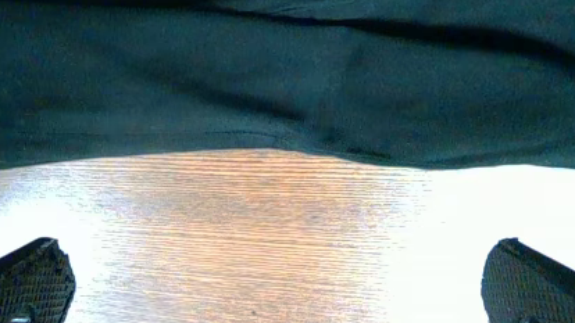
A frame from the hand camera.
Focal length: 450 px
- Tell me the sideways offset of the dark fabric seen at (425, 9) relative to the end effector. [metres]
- Right 0.072 metres.
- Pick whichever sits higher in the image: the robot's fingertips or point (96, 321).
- The robot's fingertips.
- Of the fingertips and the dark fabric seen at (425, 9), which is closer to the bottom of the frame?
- The fingertips.
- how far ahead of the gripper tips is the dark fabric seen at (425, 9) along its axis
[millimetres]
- 146 millimetres.
